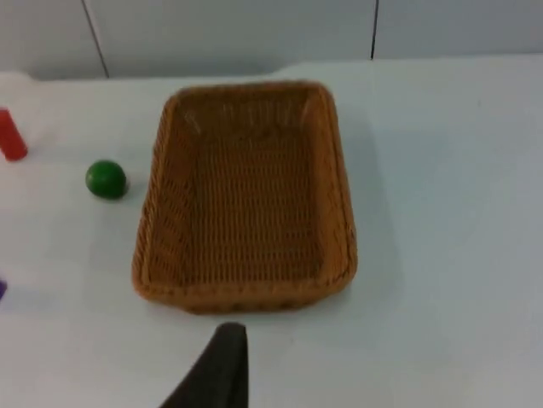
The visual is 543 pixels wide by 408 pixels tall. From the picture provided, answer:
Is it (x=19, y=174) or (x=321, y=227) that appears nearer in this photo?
(x=321, y=227)

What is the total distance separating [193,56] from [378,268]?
44.9cm

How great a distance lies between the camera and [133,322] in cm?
48.6

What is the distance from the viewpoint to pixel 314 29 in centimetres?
73.3

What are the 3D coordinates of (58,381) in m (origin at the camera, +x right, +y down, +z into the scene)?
(-0.185, 0.154, 0.450)

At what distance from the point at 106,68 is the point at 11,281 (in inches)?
15.64

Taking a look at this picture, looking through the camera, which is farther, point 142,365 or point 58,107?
point 58,107

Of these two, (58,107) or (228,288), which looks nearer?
(228,288)

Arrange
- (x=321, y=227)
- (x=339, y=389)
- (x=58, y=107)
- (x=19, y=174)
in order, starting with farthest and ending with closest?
(x=58, y=107), (x=19, y=174), (x=321, y=227), (x=339, y=389)

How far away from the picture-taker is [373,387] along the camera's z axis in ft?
1.396

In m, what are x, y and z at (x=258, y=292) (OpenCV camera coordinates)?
(-0.011, 0.074, 0.429)

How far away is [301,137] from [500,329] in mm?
313

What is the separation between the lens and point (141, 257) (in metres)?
0.461

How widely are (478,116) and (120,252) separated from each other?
0.459 m

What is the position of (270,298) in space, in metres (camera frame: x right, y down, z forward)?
(-0.001, 0.079, 0.433)

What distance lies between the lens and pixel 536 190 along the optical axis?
56.3 centimetres

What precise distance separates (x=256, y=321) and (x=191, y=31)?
45.8 centimetres

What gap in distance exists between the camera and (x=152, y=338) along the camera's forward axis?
47.2 centimetres

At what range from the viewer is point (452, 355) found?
0.440 metres

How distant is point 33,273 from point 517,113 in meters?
0.592

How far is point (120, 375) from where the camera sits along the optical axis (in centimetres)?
44.9

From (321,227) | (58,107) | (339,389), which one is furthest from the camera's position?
(58,107)

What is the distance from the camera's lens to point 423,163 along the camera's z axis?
60.5cm
